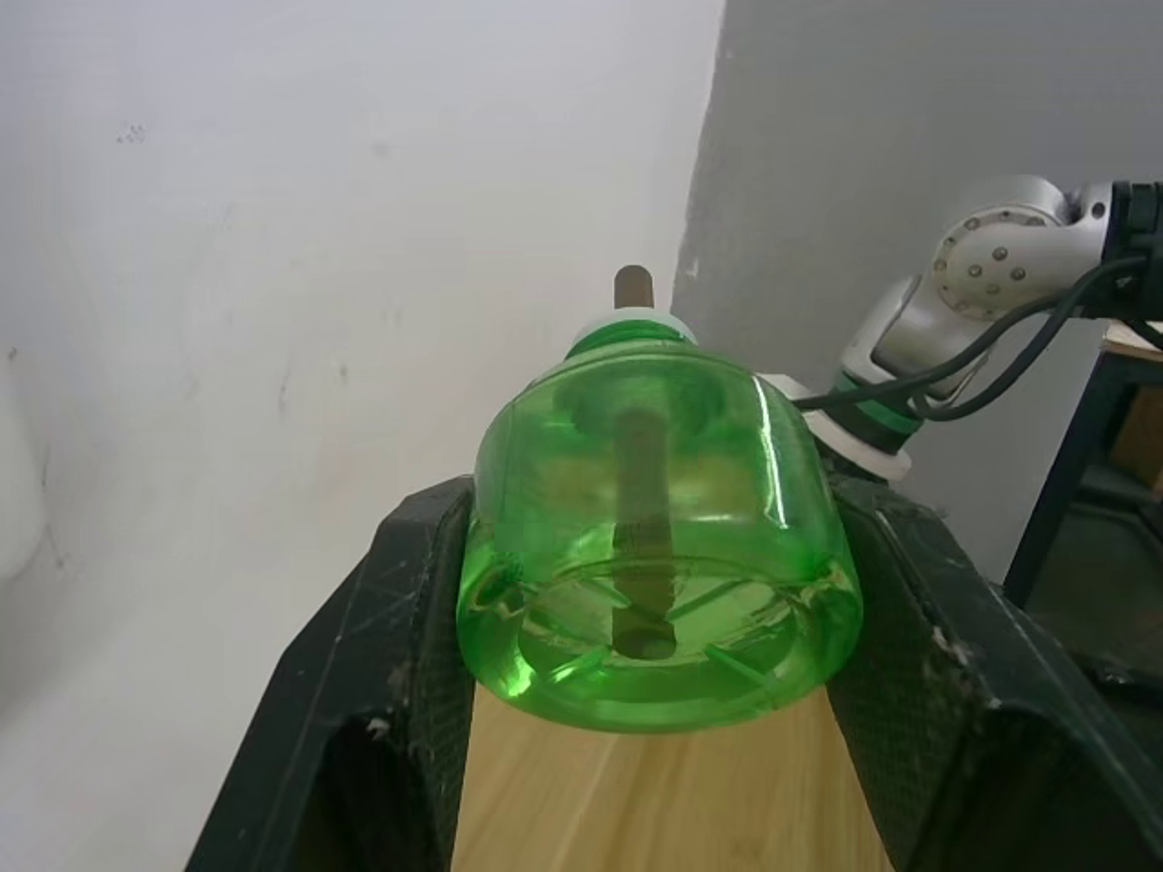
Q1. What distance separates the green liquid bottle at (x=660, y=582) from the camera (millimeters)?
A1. 72 millimeters

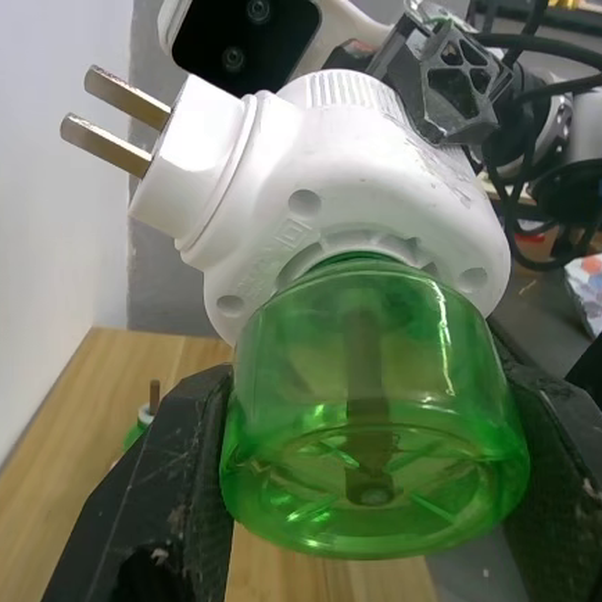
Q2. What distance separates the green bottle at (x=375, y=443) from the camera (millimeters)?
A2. 70 millimeters

